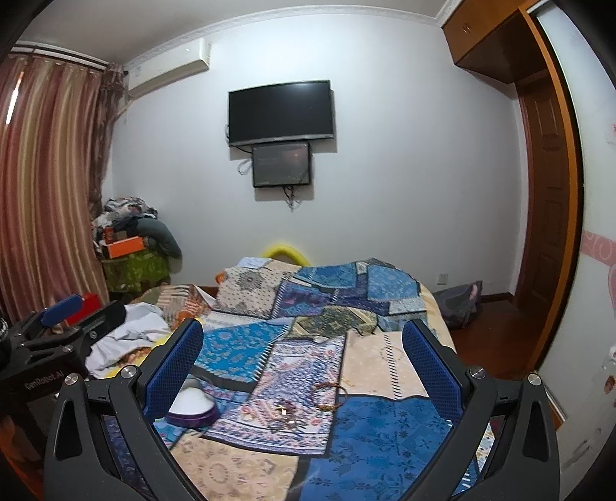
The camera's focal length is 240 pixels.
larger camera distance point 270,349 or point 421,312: Point 421,312.
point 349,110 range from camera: 1.40 m.
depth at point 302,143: 1.44 m.
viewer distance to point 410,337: 0.11 m.
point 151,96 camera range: 1.49 m.
